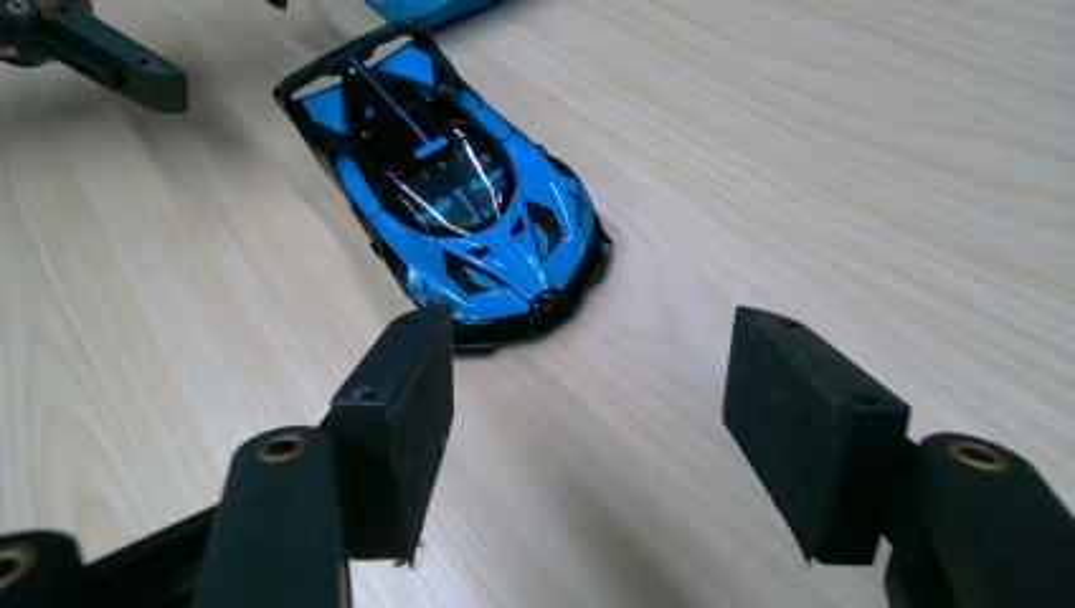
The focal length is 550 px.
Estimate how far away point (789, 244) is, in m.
0.179
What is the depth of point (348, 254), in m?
0.207
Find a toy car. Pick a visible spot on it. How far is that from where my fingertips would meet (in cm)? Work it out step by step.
Where the fingertips would meet: pixel (580, 336), depth ≈ 11.2 cm
Toy car: pixel (472, 209), depth ≈ 18.0 cm
Ahead = object depth - fingertip depth = 18.0 - 11.2 = 6.8 cm
Right of the fingertips ≈ -3.0 cm
Down from the fingertips ≈ -3.7 cm
Distance = √(ahead² + right² + down²) = √(6.8² + (-3.0)² + (-3.7)²) = 8.3 cm
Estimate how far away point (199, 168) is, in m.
0.252
